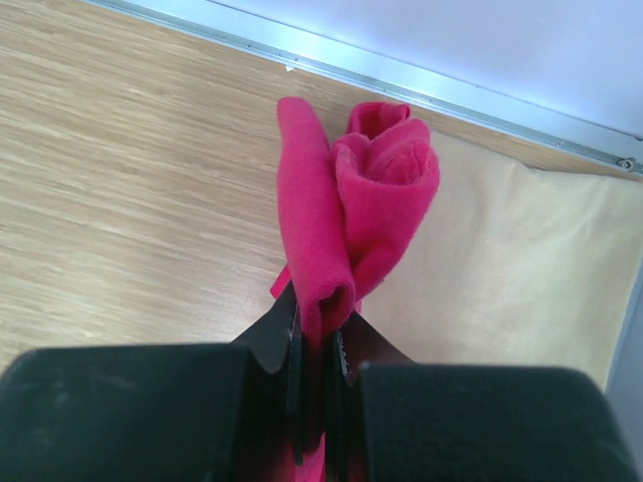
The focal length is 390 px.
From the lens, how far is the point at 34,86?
314 millimetres

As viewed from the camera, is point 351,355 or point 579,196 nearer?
point 351,355

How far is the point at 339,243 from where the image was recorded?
10.5 centimetres

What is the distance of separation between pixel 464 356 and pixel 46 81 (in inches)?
15.89

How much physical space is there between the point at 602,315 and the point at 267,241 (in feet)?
0.974

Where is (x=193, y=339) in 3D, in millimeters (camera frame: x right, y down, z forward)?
(-109, 83, 329)

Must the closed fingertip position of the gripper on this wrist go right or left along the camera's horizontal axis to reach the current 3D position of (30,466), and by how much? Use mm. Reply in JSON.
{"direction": "left", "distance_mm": 18}

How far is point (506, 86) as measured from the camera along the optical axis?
32.8cm

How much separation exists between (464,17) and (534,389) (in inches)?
11.22

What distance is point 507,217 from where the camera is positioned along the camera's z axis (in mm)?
319

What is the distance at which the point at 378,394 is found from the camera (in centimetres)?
3.9

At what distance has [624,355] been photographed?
1.118 ft

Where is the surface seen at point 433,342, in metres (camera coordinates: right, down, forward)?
(0.088, 0.082, 0.313)

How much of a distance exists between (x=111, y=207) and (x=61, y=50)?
132mm

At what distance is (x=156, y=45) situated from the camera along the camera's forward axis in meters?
0.319

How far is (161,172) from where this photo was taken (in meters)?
0.323

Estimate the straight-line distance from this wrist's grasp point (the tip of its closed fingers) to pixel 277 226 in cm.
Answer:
18.6

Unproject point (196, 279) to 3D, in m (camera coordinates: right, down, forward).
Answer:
(-0.105, 0.033, 0.327)

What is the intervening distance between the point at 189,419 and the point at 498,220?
0.326 m

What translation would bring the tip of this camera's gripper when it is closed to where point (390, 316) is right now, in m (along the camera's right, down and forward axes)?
(0.055, 0.042, 0.159)

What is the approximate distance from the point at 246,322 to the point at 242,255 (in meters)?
0.057

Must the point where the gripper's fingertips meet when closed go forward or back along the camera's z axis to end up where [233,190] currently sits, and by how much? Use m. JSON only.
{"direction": "forward", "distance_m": 0.177}

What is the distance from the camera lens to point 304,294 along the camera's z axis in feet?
0.309

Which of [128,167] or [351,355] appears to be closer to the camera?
[351,355]

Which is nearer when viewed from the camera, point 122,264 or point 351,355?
point 351,355
